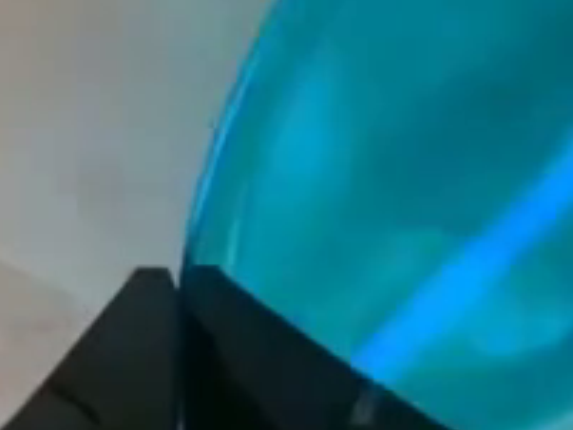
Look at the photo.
<question>Where in the image can you see a translucent blue plate?</question>
<answer>[563, 112]</answer>
<question>How far into the scene is point [403, 306], counting from the camera in inches?</question>
<answer>5.9 inches.</answer>
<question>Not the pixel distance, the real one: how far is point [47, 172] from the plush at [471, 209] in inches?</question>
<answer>Not in frame.</answer>
